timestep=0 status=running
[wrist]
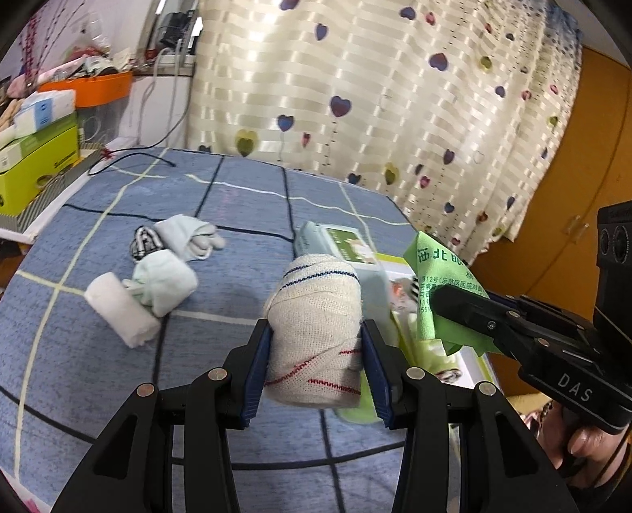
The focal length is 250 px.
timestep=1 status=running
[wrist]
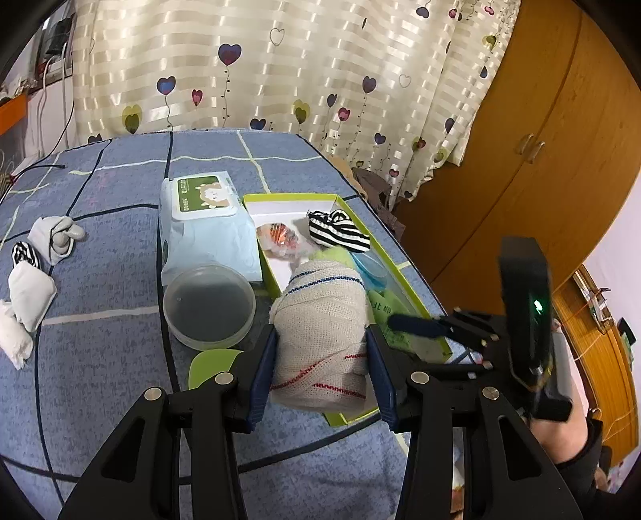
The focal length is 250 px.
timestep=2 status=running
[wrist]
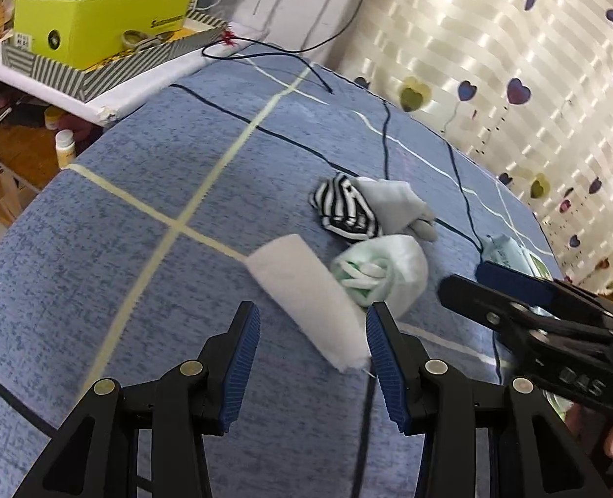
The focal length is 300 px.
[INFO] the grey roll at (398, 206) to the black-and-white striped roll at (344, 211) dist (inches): 2.2
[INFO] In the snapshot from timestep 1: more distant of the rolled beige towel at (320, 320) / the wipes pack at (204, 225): wipes pack
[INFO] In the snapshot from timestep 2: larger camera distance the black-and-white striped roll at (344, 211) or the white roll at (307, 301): black-and-white striped roll
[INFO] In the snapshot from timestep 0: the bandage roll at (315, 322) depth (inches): 4.0
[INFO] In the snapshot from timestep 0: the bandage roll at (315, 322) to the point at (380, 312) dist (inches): 8.6
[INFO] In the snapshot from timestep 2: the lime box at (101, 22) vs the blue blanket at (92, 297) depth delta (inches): 2.6
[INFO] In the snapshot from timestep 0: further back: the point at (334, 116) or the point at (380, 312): point at (334, 116)
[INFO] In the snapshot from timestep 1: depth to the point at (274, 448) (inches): 6.1
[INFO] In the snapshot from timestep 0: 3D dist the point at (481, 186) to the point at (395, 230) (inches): 22.5
